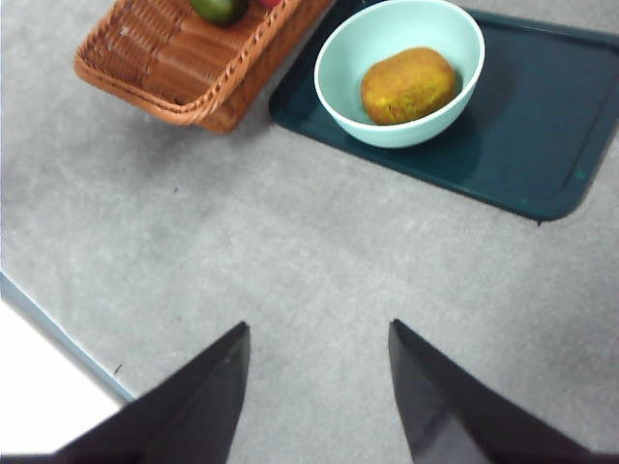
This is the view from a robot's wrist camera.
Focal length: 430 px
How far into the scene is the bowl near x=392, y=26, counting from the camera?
0.348 m
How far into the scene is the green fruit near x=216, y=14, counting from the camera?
0.424 m
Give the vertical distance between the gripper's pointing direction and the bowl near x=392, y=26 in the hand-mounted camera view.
0.098 m up
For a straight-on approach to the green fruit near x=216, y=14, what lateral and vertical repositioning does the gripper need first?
0.098 m left and 0.114 m up
